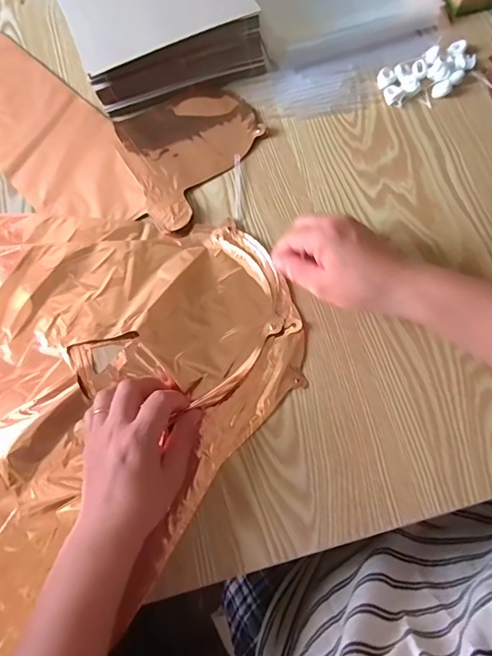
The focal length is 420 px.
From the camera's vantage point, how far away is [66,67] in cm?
52.9

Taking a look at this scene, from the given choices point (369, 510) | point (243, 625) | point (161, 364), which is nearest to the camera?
point (369, 510)

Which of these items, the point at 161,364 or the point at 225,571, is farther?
the point at 161,364

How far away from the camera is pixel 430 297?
31.3 centimetres

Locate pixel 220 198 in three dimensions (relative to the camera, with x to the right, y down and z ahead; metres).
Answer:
(-0.027, -0.140, 0.449)

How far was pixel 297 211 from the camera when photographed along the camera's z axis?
43.7cm

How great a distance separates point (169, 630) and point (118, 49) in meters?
0.85

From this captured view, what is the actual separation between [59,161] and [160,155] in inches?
4.70

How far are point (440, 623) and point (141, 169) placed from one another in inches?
19.28

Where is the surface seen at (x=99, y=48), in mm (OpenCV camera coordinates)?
(-157, -302, 444)

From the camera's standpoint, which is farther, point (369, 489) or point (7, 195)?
point (7, 195)

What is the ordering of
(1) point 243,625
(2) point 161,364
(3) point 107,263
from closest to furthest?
(2) point 161,364 < (3) point 107,263 < (1) point 243,625

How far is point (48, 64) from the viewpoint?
531 millimetres

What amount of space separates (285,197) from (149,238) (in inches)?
5.97

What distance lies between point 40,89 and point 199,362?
0.41 meters

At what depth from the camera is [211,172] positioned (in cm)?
45.7

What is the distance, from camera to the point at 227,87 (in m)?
0.49

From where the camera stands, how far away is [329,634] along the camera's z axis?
331 mm

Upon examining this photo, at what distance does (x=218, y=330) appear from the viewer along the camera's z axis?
40.8cm

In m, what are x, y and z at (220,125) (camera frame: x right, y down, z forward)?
(-0.028, -0.234, 0.473)

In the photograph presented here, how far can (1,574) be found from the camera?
371 millimetres

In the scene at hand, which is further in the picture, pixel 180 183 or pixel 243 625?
pixel 243 625

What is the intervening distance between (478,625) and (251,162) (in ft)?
1.43
